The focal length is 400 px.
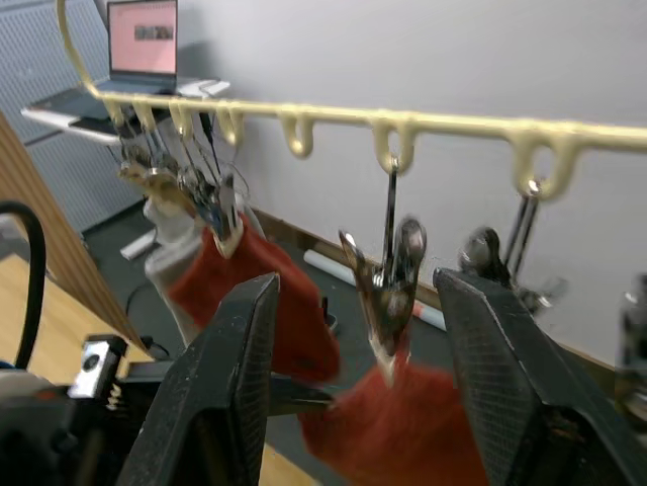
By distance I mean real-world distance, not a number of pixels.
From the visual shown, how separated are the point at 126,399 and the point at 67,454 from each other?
1.13 inches

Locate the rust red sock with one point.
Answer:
(389, 426)

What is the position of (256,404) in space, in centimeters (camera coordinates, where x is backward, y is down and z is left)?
(-7.1, 3.0, 1.3)

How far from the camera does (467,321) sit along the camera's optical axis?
0.085m

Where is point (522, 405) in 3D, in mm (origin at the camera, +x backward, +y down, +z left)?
(-62, 26, -31)

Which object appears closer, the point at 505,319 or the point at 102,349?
the point at 505,319

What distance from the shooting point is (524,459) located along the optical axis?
0.063m

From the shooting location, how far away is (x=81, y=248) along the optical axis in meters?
0.535

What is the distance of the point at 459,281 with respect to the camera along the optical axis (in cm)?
9.3

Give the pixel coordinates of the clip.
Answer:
(389, 295)

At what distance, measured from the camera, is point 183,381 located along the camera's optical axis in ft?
0.214

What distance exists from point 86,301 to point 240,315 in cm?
58.0

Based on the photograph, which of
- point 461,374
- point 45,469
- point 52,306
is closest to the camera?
point 461,374

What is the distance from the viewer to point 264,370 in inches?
3.07

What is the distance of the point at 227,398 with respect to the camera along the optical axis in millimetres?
61

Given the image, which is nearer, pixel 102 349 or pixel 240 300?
pixel 240 300

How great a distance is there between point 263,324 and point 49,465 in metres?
0.095

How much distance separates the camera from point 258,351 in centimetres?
7.5
